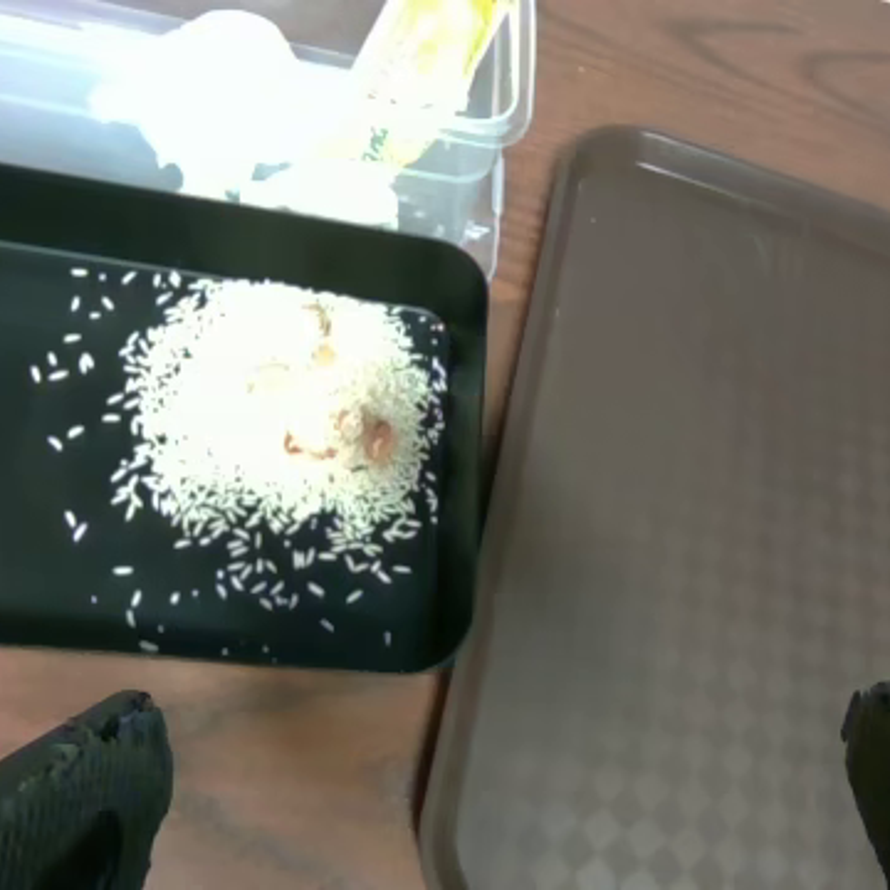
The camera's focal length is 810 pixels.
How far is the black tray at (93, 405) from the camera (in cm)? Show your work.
Actual size ≈ 18.1 cm
Edges: (76, 646), (110, 185)
Size in pixels = √((110 − 76)² + (646 − 185)²) = 462 px
Depth = focal length × actual size / size in pixels = 810 × 18.1 / 462 = 31.7 cm
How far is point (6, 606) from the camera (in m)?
0.283
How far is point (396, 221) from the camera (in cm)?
36.4
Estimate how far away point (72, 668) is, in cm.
28.3
